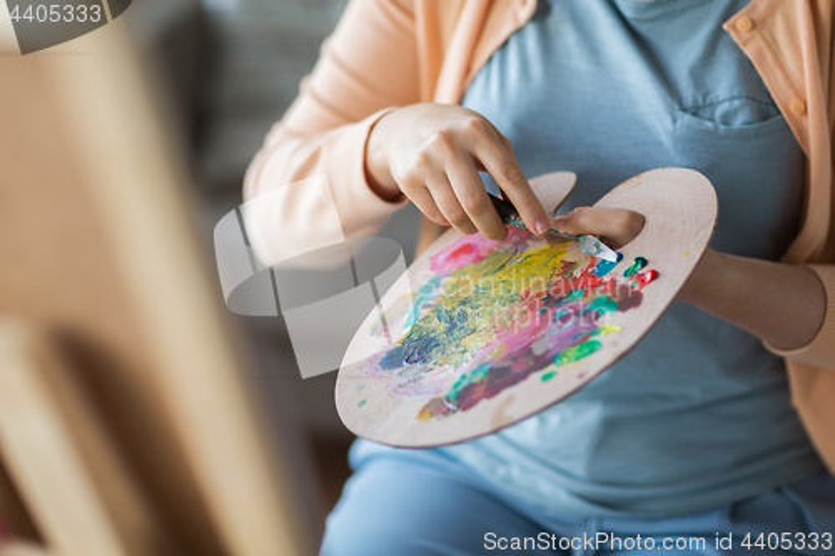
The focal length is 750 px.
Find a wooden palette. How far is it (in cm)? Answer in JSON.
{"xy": [516, 316], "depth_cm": 50.8}
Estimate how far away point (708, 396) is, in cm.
72.7
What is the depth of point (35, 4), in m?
0.58
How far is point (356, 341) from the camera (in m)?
0.55
